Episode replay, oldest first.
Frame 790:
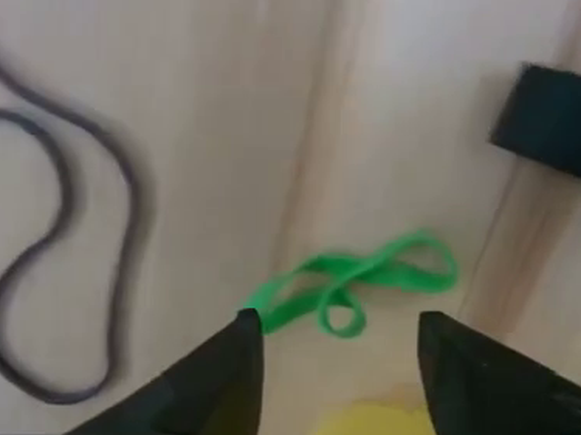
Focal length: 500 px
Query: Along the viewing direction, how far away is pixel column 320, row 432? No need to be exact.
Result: 0.15 meters
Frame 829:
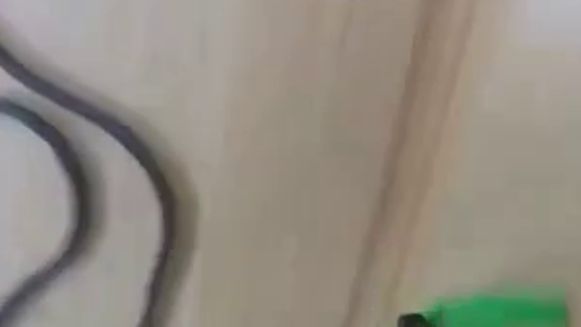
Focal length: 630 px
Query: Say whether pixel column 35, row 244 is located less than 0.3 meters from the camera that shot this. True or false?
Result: true
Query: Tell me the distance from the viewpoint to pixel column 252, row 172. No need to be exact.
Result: 0.13 meters
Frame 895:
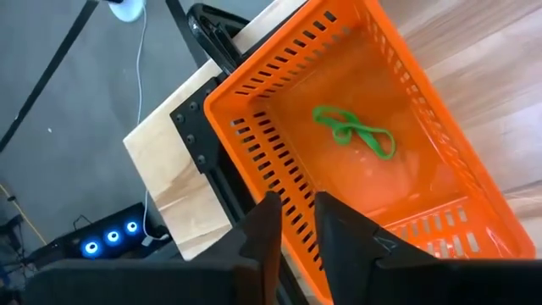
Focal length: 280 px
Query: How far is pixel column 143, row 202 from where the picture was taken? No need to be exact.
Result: 1.70 meters
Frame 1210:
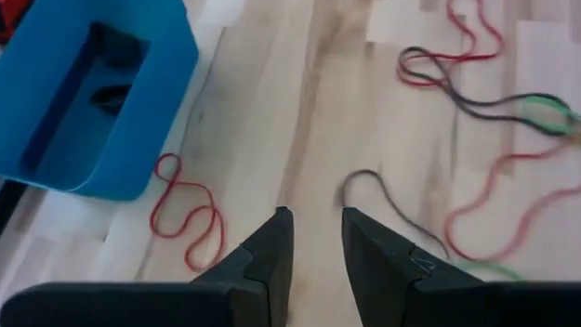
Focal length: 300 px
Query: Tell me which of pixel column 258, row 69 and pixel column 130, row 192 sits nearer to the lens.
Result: pixel column 130, row 192
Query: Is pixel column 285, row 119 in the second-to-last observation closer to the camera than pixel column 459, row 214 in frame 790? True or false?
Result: false
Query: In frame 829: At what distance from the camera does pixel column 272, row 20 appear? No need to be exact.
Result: 0.12 meters
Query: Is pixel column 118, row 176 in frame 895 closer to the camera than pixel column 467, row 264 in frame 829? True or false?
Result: false
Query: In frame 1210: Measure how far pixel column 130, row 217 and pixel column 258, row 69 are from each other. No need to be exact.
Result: 0.17 meters
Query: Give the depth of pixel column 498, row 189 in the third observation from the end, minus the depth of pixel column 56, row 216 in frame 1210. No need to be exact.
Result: -0.14 meters
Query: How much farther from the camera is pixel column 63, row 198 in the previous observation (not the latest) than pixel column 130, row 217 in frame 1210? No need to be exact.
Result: 1.95 meters
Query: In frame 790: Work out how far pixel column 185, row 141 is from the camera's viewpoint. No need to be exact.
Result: 0.13 meters
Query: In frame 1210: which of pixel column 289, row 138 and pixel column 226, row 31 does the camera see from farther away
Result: pixel column 226, row 31
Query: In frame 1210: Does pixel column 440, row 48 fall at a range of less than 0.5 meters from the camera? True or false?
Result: true
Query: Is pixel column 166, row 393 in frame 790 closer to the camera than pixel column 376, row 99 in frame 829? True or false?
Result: true
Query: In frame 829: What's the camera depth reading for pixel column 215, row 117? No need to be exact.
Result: 0.13 meters
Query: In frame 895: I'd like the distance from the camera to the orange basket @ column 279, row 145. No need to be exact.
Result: 0.21 meters
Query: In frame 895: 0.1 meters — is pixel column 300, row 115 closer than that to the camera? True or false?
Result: false
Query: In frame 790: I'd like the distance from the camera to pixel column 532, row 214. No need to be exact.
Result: 0.14 meters
